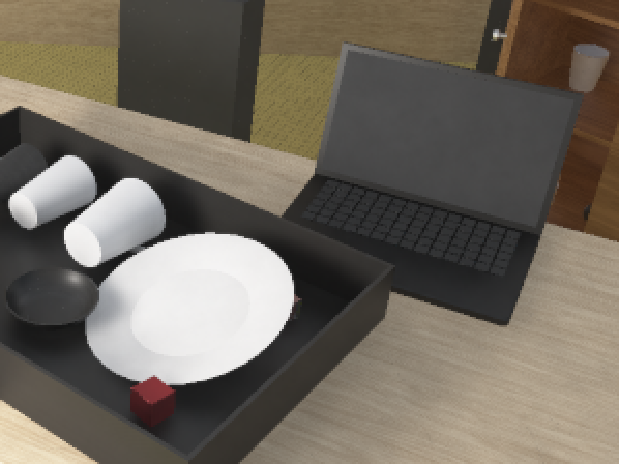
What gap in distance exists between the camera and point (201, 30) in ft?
7.75

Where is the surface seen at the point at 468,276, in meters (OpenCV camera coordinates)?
(0.191, 0.054, 1.353)

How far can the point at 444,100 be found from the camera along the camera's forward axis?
56.81 inches

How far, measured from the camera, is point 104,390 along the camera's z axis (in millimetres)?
1101

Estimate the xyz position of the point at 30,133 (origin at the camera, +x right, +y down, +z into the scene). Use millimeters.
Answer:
(-401, -143, 1468)

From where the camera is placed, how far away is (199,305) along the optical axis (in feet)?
3.93

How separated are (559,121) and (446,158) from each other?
0.15 metres

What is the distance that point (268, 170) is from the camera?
1.53 m

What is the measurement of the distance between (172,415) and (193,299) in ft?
0.55

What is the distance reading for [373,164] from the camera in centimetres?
149.3

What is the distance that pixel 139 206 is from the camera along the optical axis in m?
1.28

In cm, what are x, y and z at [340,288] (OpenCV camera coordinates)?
(3.5, 6.8, 129.0)

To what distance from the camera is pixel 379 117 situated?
1.47 meters

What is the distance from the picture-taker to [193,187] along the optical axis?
1344 mm
